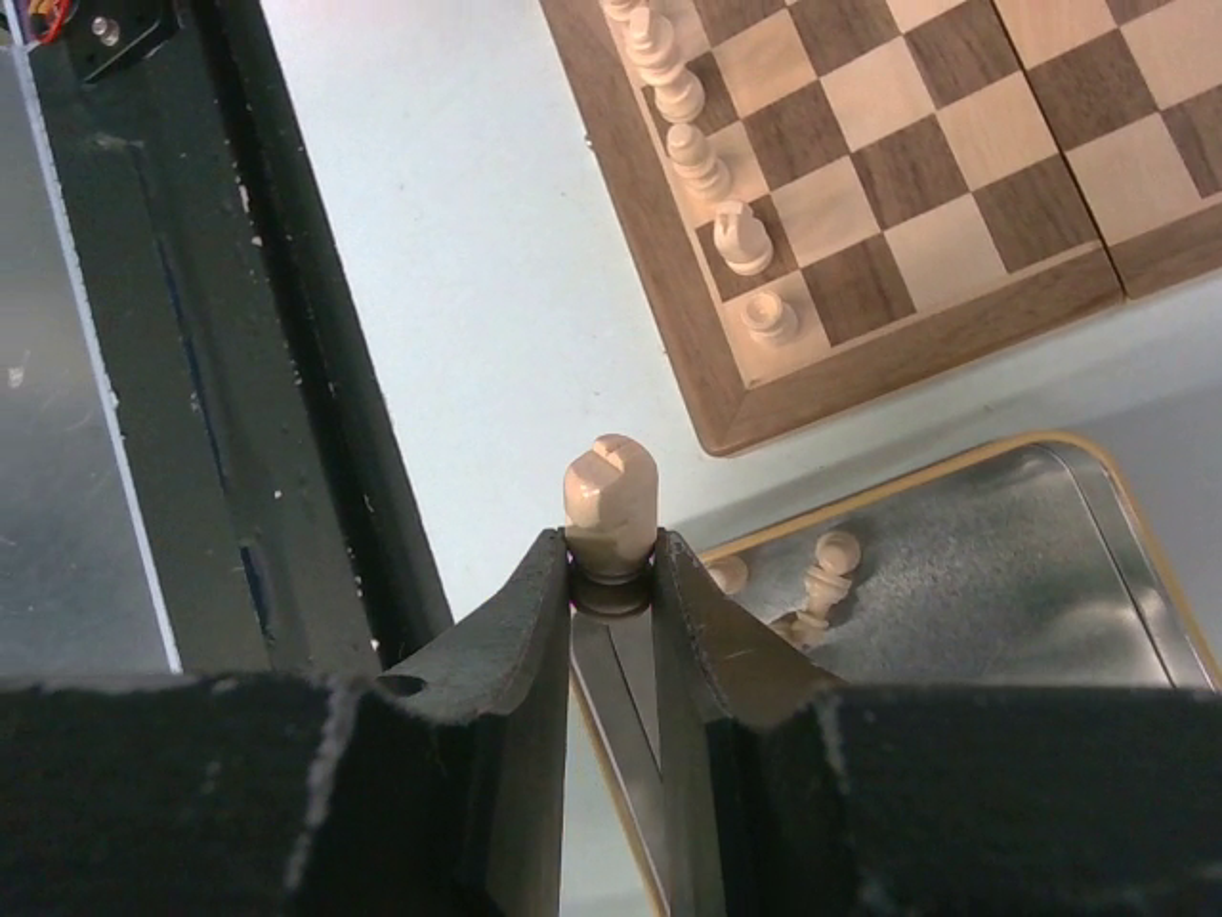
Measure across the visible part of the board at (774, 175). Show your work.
Physical size ≈ 14.6 cm
Edge pixels: (625, 231), (1035, 80)
Size in pixels = √((1035 − 625)² + (231 − 80)²) = 437 px
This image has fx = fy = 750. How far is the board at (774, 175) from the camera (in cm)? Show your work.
Distance from the camera = focal length × physical size ÷ size in pixels = 750 × 14.6 ÷ 437 = 25.1 cm
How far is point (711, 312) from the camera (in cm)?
27.5
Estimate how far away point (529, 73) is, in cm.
32.9
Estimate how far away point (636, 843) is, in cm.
25.3
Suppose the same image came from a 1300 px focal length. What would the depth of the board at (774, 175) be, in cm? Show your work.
Distance from the camera = focal length × physical size ÷ size in pixels = 1300 × 14.6 ÷ 437 = 43.4 cm
